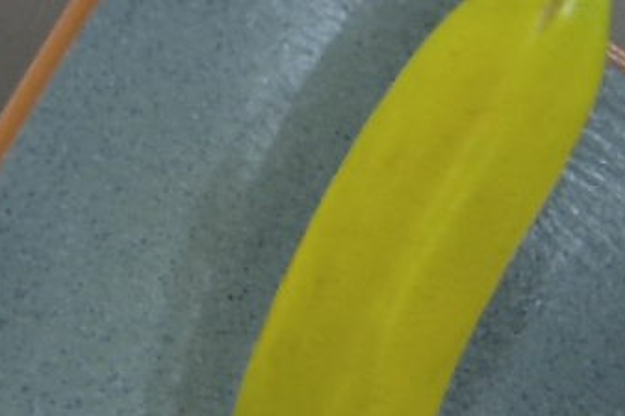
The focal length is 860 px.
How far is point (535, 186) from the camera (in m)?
0.177
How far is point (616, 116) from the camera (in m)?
0.208
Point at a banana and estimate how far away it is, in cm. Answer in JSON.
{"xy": [451, 171], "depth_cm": 16.8}
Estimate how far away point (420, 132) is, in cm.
17.2
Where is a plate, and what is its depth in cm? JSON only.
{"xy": [43, 387], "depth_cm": 17.8}
